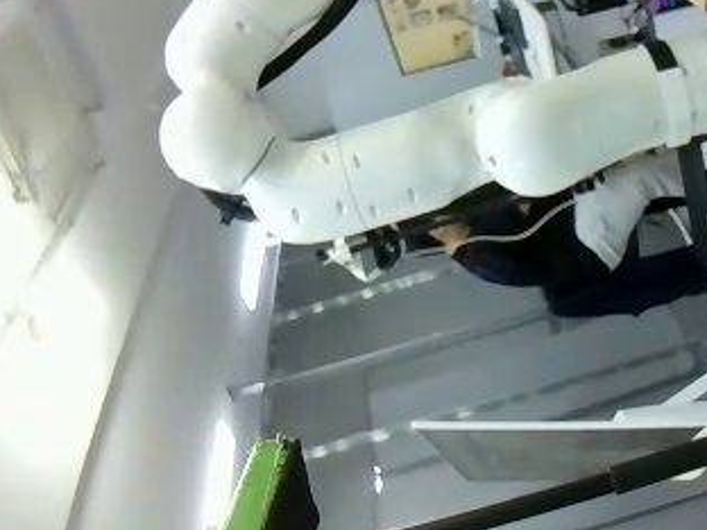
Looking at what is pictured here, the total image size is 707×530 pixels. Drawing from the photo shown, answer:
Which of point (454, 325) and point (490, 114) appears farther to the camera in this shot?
point (454, 325)

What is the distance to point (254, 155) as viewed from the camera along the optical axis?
0.864 metres

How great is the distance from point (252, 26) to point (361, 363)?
353.6cm

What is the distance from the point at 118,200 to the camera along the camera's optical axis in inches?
138.39

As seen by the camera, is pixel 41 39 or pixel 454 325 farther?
pixel 454 325

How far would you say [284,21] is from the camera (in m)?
0.877

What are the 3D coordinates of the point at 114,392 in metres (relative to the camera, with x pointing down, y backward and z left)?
(0.480, -3.025, 0.913)

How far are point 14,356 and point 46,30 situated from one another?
1.396m

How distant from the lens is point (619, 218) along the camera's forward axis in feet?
8.875

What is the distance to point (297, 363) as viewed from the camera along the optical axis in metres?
4.425

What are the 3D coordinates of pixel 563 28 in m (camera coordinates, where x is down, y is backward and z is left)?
(-0.738, -2.428, -0.637)

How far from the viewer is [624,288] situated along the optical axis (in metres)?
2.901

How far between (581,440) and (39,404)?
2112mm

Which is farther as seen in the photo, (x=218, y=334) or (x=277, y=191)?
(x=218, y=334)

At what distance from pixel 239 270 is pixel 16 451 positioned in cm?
245.6

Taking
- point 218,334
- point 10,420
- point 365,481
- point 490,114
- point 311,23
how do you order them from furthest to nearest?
point 218,334 > point 365,481 > point 10,420 > point 311,23 > point 490,114

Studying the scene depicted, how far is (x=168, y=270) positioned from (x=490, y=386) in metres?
1.636

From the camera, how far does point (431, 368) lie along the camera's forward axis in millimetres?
4157

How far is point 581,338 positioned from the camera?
4014mm

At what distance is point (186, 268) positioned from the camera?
4.017 metres

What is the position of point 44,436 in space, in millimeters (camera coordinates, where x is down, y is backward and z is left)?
(543, -2499, 1004)

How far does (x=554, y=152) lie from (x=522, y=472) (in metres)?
0.393

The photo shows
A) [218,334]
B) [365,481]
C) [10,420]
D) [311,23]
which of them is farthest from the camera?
[218,334]
